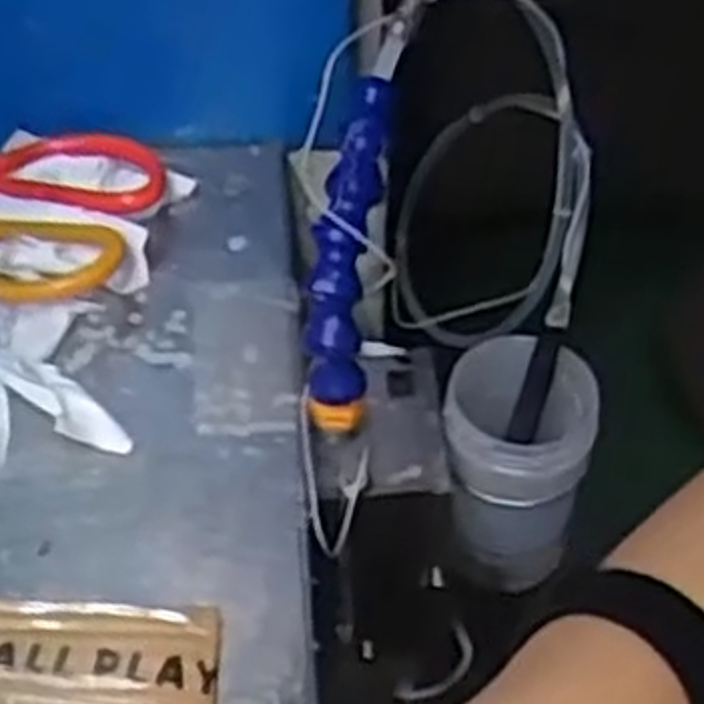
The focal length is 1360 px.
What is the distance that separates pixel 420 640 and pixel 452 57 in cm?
51.7

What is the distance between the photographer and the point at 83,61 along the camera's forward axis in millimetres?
682

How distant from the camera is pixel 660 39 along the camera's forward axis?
1.204m

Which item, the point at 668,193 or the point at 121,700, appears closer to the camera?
the point at 121,700

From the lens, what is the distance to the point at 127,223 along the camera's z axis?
0.647 meters

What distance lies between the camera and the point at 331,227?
0.556m

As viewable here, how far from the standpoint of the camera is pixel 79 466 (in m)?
0.571

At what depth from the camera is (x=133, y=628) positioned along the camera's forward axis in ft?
1.677

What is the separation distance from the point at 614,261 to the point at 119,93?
972 millimetres

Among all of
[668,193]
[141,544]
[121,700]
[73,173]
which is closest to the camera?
[121,700]

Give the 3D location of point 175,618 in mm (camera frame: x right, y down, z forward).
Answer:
(-67, 102, 515)

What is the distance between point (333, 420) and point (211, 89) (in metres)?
0.211

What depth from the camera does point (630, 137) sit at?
135.1 cm

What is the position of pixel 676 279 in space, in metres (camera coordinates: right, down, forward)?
(0.380, -0.084, 1.599)

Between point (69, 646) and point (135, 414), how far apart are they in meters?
0.122

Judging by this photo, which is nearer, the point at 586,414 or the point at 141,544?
the point at 141,544

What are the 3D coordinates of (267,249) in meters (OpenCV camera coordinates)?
(-0.041, -0.050, 0.666)

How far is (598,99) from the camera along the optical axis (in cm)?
128.4

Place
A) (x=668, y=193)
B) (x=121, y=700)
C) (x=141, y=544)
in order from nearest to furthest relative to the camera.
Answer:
(x=121, y=700) < (x=141, y=544) < (x=668, y=193)

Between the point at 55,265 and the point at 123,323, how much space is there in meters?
0.043

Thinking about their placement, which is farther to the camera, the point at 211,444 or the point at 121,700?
the point at 211,444

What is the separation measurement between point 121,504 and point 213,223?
0.569ft

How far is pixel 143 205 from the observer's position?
0.656 metres
